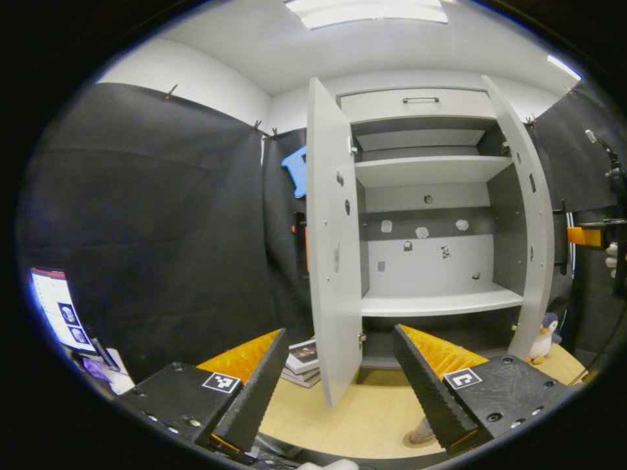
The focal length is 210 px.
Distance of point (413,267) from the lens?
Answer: 0.665 m
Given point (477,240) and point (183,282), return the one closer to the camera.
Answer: point (477,240)
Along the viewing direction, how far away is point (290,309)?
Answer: 1.114 m
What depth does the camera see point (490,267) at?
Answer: 0.535 m
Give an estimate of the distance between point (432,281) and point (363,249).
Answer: 0.296 m
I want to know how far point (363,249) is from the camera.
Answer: 0.629 m
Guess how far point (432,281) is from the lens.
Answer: 0.635 m
